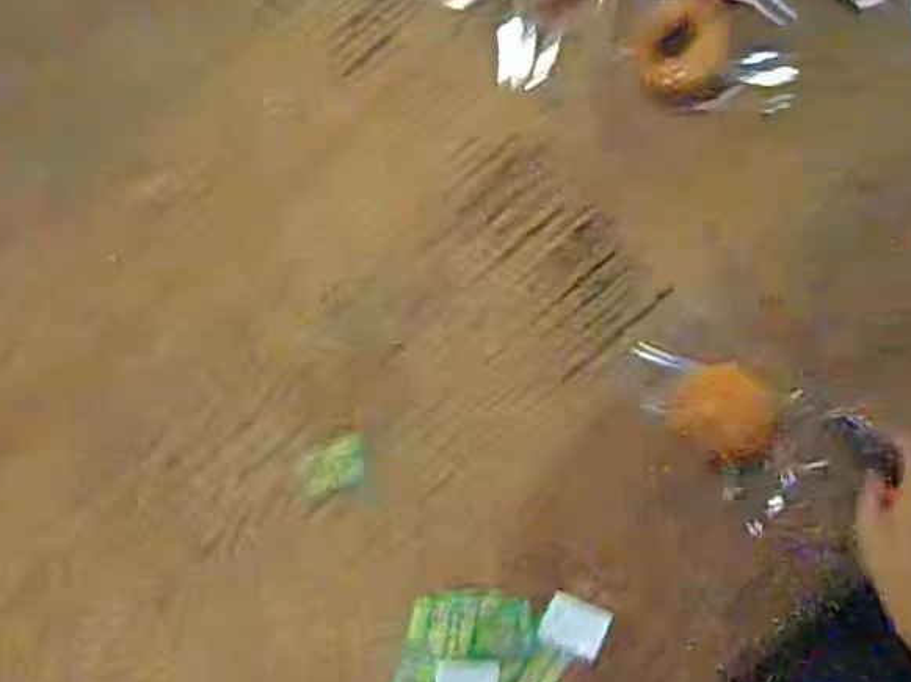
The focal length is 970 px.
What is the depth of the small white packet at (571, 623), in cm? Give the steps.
Opposite edges: (540, 615), (606, 642)
True size ≈ 5.9 cm
Size in the image = √((606 − 540)² + (642 − 615)²) = 71 px
Distance from the camera = focal length × true size ÷ size in the image = 970 × 5.9 ÷ 71 = 80.6 cm
